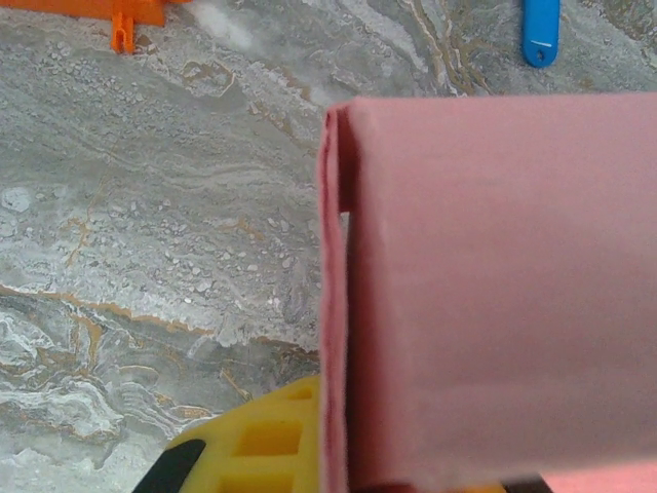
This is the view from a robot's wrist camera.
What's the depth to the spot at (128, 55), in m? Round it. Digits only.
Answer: 0.17
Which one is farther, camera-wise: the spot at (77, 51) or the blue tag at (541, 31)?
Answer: blue tag at (541, 31)
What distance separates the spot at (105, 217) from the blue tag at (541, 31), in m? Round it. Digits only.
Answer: 0.24
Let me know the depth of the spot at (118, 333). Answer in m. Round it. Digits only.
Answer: 0.17
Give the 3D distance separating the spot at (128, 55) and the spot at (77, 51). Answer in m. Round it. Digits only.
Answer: 0.02
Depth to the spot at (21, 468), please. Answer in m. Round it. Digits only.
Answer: 0.16
